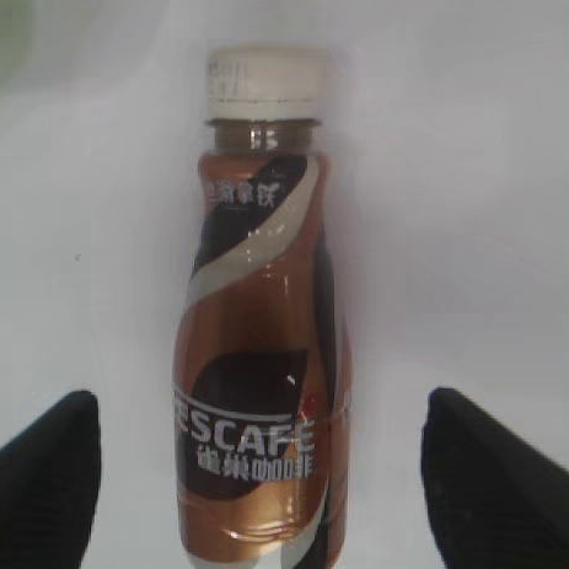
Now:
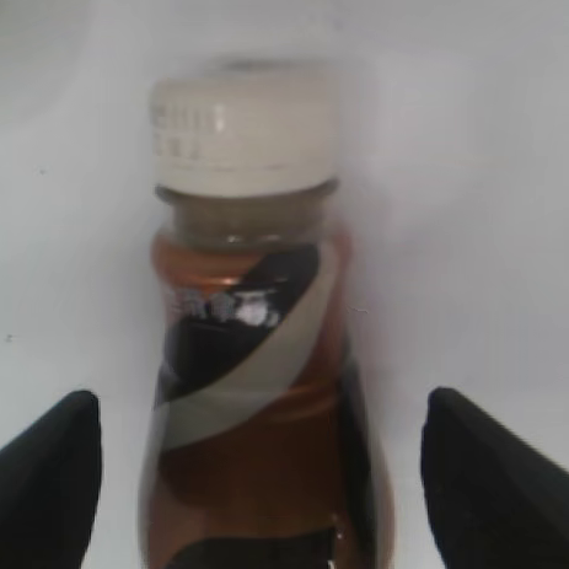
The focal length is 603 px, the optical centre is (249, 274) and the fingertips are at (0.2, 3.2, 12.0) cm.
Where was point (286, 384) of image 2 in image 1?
[281, 248]
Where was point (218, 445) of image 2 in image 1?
[234, 290]
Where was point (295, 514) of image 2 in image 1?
[281, 337]
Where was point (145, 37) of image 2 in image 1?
[199, 30]
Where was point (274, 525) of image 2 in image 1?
[267, 343]
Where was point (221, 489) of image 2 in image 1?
[234, 319]
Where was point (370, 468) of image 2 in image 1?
[334, 322]
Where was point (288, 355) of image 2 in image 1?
[284, 228]
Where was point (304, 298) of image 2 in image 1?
[295, 189]
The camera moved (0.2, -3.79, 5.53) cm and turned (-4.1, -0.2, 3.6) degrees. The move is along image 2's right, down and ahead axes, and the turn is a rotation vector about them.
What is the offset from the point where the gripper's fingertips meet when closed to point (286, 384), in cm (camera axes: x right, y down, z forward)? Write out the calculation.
In image 1: (281, 248)
Lens distortion: small
Without the rotation = (281, 248) rotated by (4.1, 0.2, -3.6) degrees = (280, 203)
Shift in y = 203 - 384 = -181 px
Pixels from centre = 203 - 274 = -71 px
Depth = (focal length * move down - pixels from centre * move ahead) / shift = (603 * (-3.79) - (-71) * 5.53) / (-181) = (-2285.37 - (-392.63)) / (-181) = -1892.74 / (-181) = 10.5 cm
Right of the camera = (x - centre x) * depth / focal length = (286 - 249) * 10.5 / 603 = 0.6 cm
Down from the camera = (y - centre y) * depth / focal length = (384 - 274) * 10.5 / 603 = 1.9 cm
From the fingertips = (right, down, depth) - fingertips = (0.6, 1.9, 10.5) - (0.2, 3.2, 12.0) = (0.4, -1.3, -1.5) cm
If I closed now, would that point be between the fingertips? maybe
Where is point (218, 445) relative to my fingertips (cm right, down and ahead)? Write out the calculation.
In image 1: (234, 290)
Lens distortion: small
Without the rotation = (234, 290) rotated by (4.1, 0.2, -3.6) degrees = (236, 248)
Shift in y = 248 - 445 = -197 px
Pixels from centre = 248 - 274 = -26 px
Depth = (focal length * move down - pixels from centre * move ahead) / shift = (603 * (-3.79) - (-26) * 5.53) / (-197) = (-2285.37 - (-143.78)) / (-197) = -2141.59 / (-197) = 10.9 cm
Right of the camera = (x - centre x) * depth / focal length = (218 - 249) * 10.9 / 603 = -0.6 cm
Down from the camera = (y - centre y) * depth / focal length = (445 - 274) * 10.9 / 603 = 3.1 cm
From the fingertips = (right, down, depth) - fingertips = (-0.6, 3.1, 10.9) - (0.2, 3.2, 12.0) = (-0.8, -0.1, -1.1) cm
If I closed now, would that point be between the fingertips? yes
